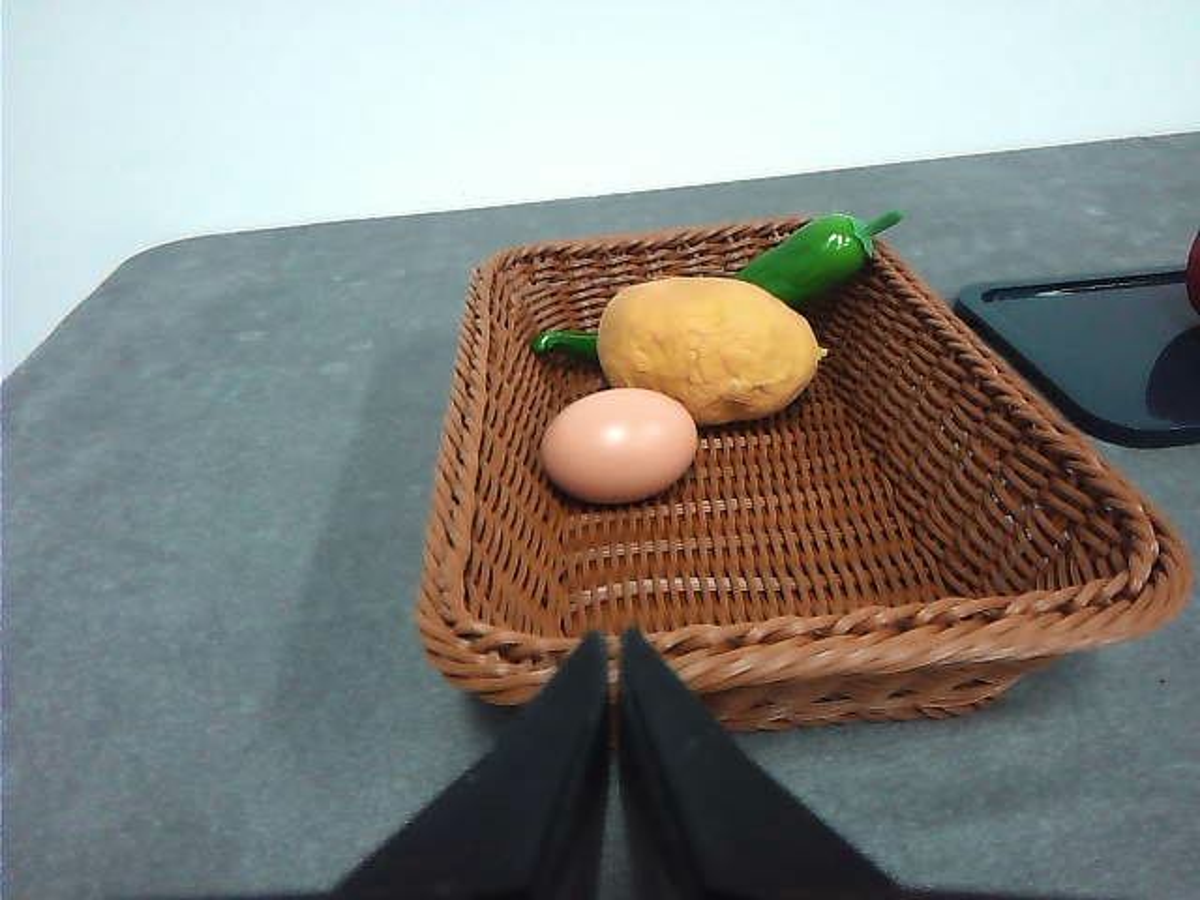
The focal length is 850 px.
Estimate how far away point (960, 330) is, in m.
0.323
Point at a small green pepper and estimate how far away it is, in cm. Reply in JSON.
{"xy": [809, 257], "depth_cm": 38.6}
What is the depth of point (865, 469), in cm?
34.1
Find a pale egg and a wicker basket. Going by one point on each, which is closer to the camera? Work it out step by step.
Pale egg: at (619, 445), depth ≈ 30.9 cm
Wicker basket: at (1050, 542), depth ≈ 24.9 cm
Depths: 24.9 < 30.9
Closer to the camera: wicker basket
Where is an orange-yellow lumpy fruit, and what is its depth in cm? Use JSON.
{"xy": [707, 347], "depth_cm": 33.6}
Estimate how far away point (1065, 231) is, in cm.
57.0
